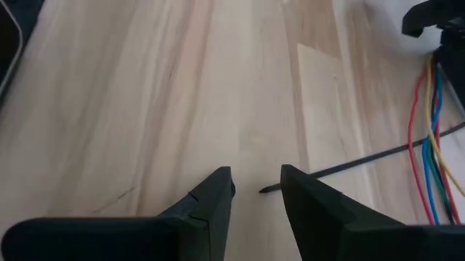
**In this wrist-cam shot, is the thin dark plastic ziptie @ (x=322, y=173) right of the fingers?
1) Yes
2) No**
1

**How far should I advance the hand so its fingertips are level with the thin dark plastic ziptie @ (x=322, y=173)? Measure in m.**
0.018 metres.

